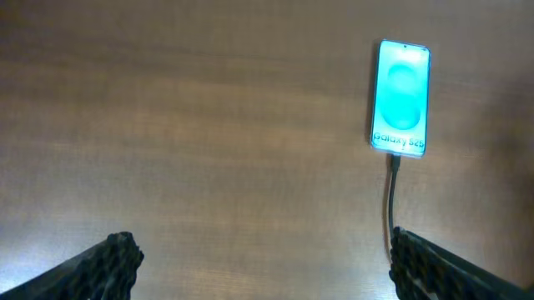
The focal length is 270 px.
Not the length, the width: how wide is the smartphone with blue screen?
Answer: Best guess: 6.9 centimeters.
